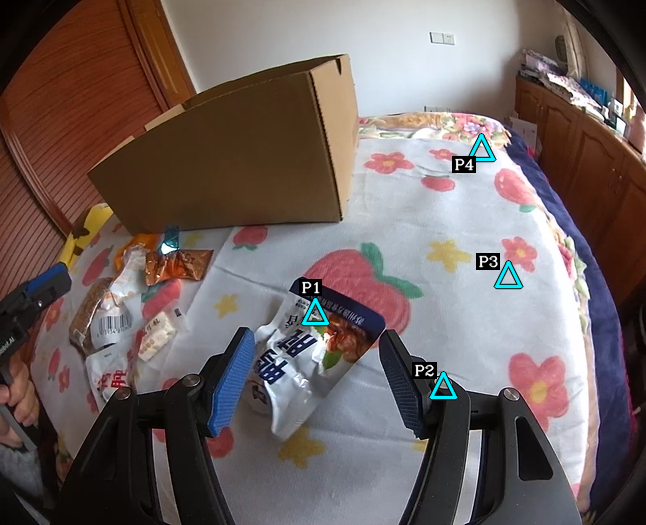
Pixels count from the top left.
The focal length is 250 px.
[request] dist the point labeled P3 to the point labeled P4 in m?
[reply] about 0.208 meters
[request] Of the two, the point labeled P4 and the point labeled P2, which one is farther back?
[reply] the point labeled P4
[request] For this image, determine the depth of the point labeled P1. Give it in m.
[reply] about 0.140 meters
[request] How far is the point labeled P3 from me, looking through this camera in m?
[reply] about 0.137 meters
